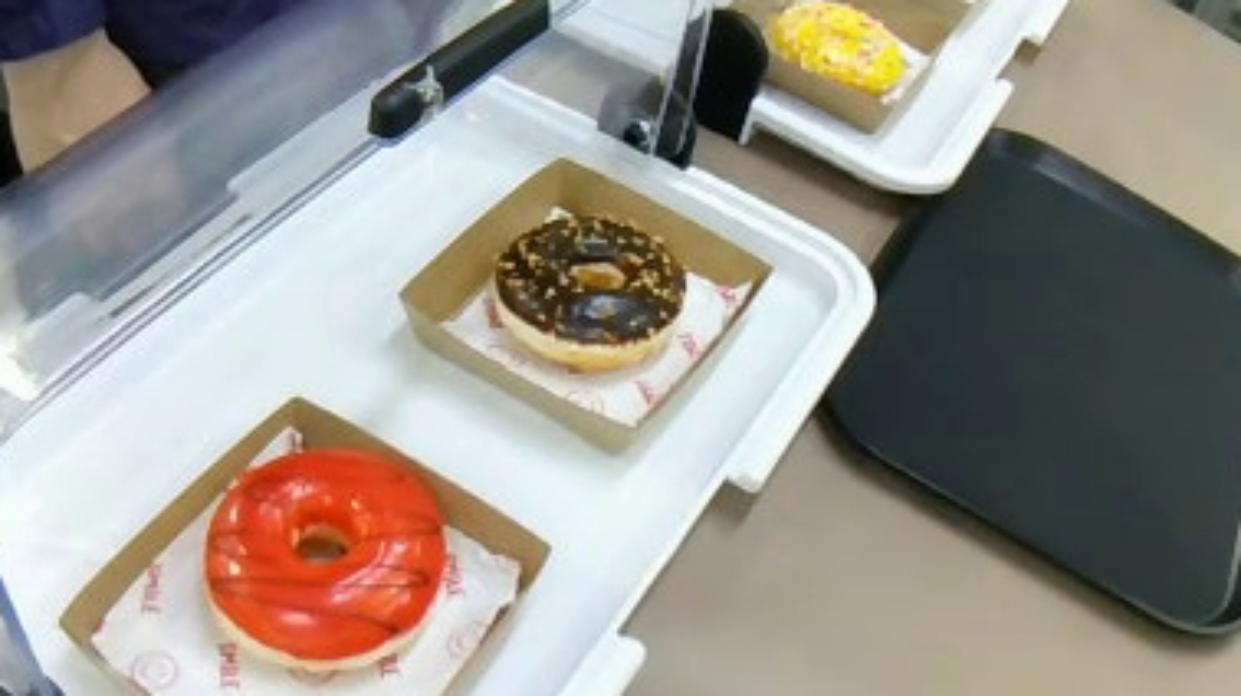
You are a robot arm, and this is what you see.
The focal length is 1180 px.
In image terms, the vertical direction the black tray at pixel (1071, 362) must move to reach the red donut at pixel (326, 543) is down.
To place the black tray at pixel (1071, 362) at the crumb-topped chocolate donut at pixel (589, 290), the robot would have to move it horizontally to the left in the image.
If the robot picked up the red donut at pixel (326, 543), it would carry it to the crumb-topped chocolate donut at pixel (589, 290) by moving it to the right in the frame.
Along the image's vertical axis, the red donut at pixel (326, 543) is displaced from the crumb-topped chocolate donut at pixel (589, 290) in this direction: down.
